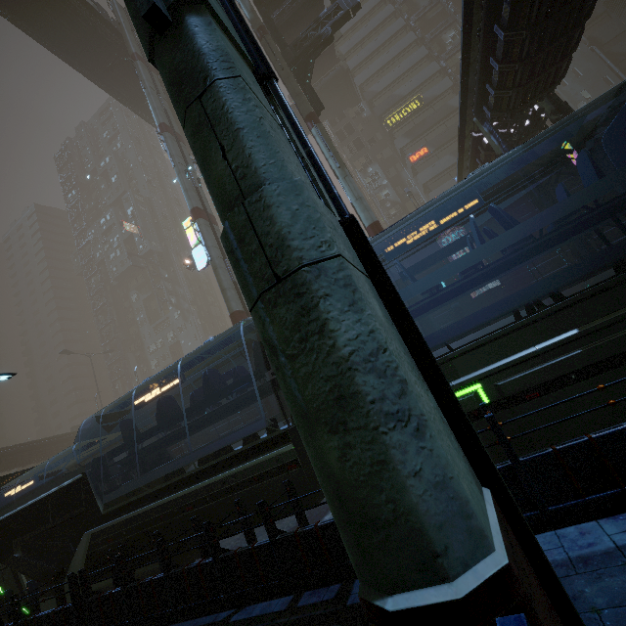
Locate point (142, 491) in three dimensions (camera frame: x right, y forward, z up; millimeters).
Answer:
(-4967, 9109, -5195)

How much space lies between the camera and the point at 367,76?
1710 inches

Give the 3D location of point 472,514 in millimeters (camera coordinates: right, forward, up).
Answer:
(795, 1557, -1000)

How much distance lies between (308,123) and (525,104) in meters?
12.2

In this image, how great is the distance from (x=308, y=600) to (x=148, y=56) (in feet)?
21.5

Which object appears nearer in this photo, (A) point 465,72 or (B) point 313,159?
(B) point 313,159

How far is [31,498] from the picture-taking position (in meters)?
9.70

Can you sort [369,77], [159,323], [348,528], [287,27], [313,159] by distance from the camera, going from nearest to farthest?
[348,528]
[313,159]
[287,27]
[369,77]
[159,323]

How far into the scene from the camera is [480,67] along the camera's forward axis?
499 inches

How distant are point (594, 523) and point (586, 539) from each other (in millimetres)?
266

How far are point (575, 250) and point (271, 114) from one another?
16.6 metres

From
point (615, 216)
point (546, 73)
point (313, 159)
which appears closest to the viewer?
point (313, 159)

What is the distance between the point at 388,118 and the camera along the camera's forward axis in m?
41.4

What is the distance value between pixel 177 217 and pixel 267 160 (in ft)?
257

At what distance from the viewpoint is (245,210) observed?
6.97 ft

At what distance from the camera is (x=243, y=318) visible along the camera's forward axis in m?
21.3

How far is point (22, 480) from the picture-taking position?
1180 cm

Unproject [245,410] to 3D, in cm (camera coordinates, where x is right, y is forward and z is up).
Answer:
(-752, 3512, -1092)

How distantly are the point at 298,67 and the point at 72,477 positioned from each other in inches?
1043

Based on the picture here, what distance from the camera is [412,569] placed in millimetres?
1515

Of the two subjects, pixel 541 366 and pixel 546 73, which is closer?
pixel 541 366

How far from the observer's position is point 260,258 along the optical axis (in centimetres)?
204

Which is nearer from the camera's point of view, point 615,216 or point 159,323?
point 615,216
